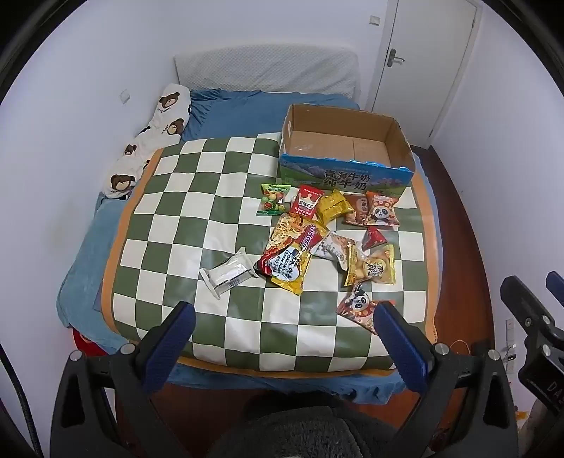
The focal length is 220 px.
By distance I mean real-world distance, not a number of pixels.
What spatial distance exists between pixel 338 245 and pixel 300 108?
1.322ft

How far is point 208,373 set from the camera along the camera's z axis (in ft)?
1.657

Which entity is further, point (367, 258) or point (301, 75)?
point (301, 75)

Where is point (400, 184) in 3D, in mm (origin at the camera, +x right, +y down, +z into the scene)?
(272, -130, 443)

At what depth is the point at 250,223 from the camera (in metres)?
0.474

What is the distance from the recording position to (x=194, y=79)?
4.281 feet

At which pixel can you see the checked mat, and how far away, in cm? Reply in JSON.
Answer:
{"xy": [197, 197], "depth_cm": 49.3}

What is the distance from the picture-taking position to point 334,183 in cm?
48.1

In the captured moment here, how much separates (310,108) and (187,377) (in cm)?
85.6

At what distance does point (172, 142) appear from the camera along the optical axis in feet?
3.478

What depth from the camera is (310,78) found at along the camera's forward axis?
1338mm

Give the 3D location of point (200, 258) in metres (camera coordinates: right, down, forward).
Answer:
(-0.179, 0.040, 0.442)

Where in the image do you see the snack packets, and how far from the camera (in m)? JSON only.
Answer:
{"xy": [317, 243], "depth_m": 0.458}

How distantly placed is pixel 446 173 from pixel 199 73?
2.479 m

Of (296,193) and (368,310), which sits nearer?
(368,310)

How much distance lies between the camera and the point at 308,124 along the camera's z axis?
1.903 ft

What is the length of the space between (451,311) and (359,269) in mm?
1287

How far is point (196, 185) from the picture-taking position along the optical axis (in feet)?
1.662

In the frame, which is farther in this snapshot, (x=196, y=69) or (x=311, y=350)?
(x=196, y=69)
